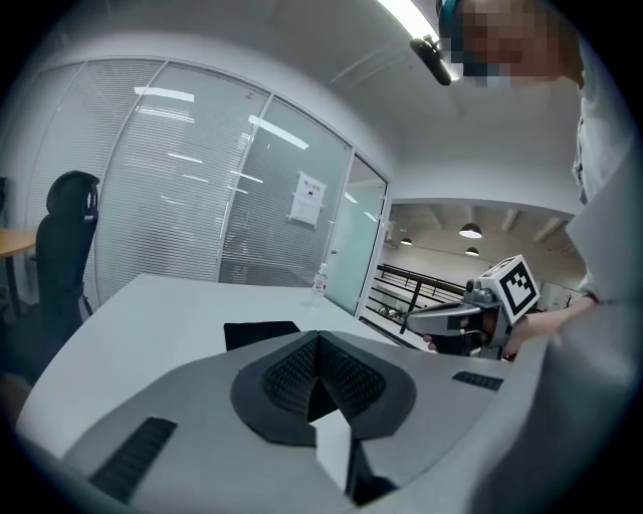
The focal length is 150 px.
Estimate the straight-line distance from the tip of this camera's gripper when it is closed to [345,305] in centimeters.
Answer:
242.2

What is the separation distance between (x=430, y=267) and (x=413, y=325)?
4864 mm

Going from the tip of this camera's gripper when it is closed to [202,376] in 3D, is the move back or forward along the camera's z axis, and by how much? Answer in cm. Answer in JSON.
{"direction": "back", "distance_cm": 6.7}

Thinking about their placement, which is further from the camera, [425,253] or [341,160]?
[425,253]

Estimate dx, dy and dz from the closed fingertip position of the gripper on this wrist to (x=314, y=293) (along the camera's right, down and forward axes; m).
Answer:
(-0.028, 0.117, 0.591)

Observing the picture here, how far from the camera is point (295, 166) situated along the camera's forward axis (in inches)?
51.15

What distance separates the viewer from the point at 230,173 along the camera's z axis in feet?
3.290

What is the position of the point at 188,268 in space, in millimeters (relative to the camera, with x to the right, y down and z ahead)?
(-1014, 86, 959)

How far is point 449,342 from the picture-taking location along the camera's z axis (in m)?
0.146

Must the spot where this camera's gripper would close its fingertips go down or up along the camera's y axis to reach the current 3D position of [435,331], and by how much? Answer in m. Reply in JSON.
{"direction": "down", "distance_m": 0.038}

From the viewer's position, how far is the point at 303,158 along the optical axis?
4.349 feet

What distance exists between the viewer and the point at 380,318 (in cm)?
251.8

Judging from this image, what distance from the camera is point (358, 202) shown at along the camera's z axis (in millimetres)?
2019

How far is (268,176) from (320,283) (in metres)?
1.062

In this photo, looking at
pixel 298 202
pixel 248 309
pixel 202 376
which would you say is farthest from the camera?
pixel 298 202

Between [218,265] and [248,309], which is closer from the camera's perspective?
[248,309]

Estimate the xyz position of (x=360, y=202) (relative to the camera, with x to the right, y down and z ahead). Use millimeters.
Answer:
(580, -787, 2038)

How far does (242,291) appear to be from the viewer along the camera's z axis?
27.51 inches

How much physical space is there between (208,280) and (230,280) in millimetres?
184

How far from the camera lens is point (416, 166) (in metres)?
2.011

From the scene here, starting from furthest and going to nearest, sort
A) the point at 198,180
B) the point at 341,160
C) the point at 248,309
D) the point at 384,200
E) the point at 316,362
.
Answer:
1. the point at 384,200
2. the point at 341,160
3. the point at 198,180
4. the point at 248,309
5. the point at 316,362

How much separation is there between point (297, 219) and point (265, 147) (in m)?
0.724

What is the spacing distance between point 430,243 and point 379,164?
2.837m

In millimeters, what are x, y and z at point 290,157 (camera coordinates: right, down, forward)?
(-265, -942, 1253)

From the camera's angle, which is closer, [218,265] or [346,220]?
[218,265]

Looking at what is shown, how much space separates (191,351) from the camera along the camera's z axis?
25.8 centimetres

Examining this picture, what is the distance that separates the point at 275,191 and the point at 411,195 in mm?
2009
